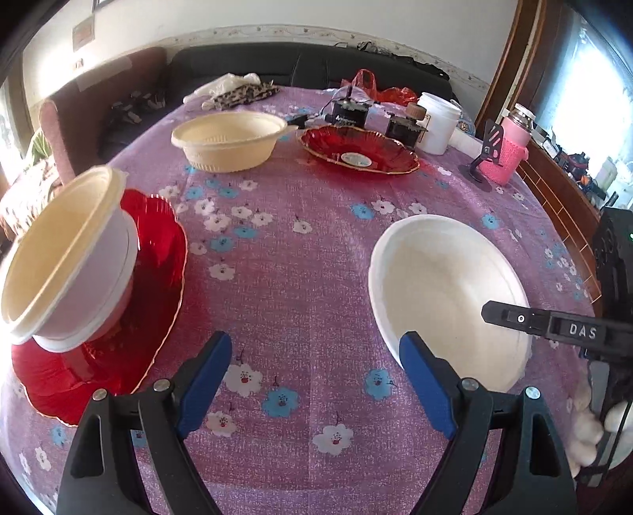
From the lens, the red plate at (158, 277) is about 168 millimeters away.
The spot at (160, 191) is farther from the camera than the white bowl at (443, 285) by 32 millimeters.
The camera sees the spot at (248, 72) at a depth of 1023 millimeters.
Taking depth into account, the red plate at (158, 277) and the white bowl at (443, 285) are 249 millimeters apart.
Of the spot at (202, 128) and the spot at (296, 99), the one in front from the camera's view is the spot at (202, 128).
